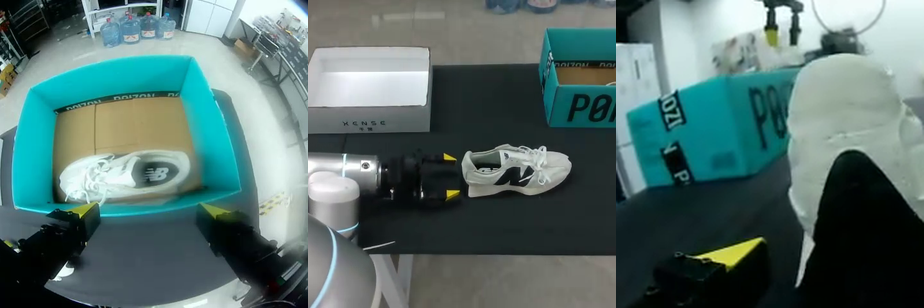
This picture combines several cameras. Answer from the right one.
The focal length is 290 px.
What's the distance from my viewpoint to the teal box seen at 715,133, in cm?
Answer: 45.3 centimetres.
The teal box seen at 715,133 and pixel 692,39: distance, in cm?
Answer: 381.2 centimetres.
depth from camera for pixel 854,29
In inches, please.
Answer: 111.3 inches.
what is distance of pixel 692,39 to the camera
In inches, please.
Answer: 148.7 inches.
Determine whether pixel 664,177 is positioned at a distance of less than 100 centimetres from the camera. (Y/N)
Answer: Y.
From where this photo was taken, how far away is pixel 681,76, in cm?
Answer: 357.3 centimetres.
